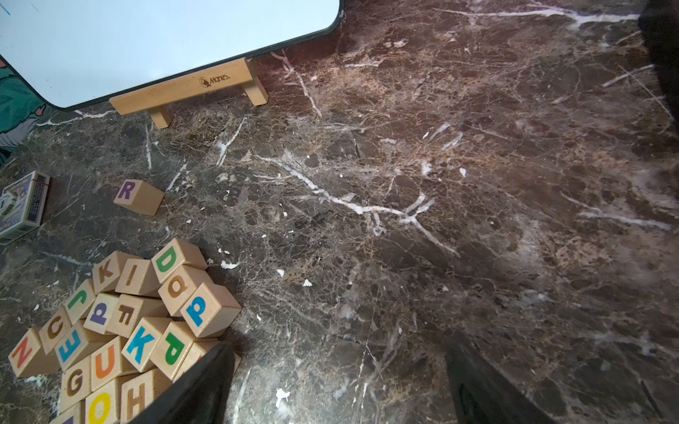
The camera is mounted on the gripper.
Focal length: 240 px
Would turning the camera left reduce the error in centring the block near [140, 198]?
yes
Should a stitched panorama frame go on the right or left edge to reveal more space on the wooden easel near [234, 72]'s side of the gripper?
left
Within the frame, could more equal-width items be lined up side by side to the left of the wooden easel near [234, 72] than to its right?
no
